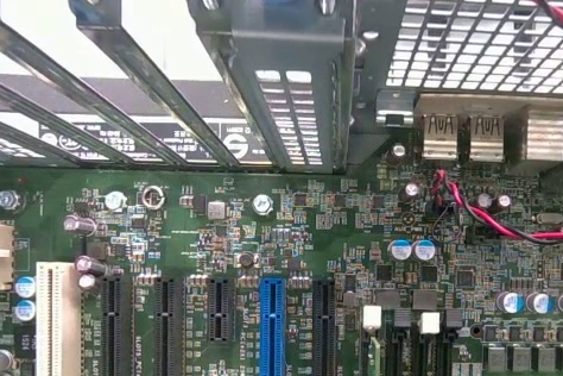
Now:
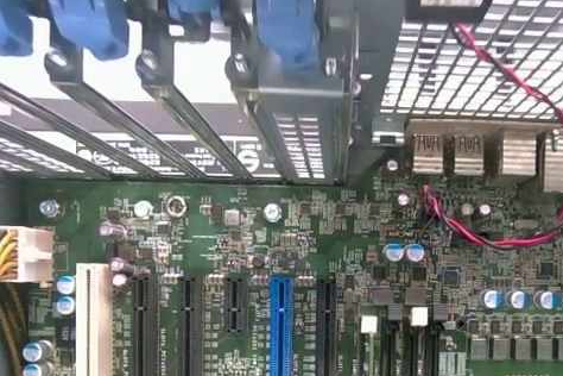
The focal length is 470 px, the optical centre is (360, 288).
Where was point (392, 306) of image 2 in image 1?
[399, 311]
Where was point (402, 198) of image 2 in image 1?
[410, 188]
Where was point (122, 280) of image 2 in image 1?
[90, 281]
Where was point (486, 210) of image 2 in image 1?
[506, 201]
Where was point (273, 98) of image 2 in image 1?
[253, 45]
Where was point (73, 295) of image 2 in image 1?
[33, 298]
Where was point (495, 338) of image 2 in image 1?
[515, 347]
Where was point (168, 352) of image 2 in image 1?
[143, 363]
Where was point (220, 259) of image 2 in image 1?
[203, 258]
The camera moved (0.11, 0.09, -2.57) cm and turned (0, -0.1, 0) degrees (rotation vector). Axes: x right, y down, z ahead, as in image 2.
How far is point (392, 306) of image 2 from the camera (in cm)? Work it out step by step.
Same point in image 1: (399, 311)
Lens distortion: small
Without the rotation = (399, 311) rotated by (0, 0.1, 0) degrees = (400, 311)
Shift in x = 400 - 392 = 8 px, too small to triangulate
Depth ~ 20.0 cm
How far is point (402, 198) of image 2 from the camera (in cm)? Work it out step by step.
Same point in image 1: (410, 188)
Lens distortion: small
Without the rotation = (410, 188) rotated by (0, 0.1, 0) degrees = (411, 188)
Shift in y = 188 - 198 = -10 px
Pixels from centre = 188 - 288 = -100 px
Depth = (focal length * move down - pixels from centre * move ahead) / shift = (470 * 0.09 - (-100) * (-2.57)) / (-10) = (42.3 - 257) / (-10) = -214.7 / (-10) = 21.5 cm
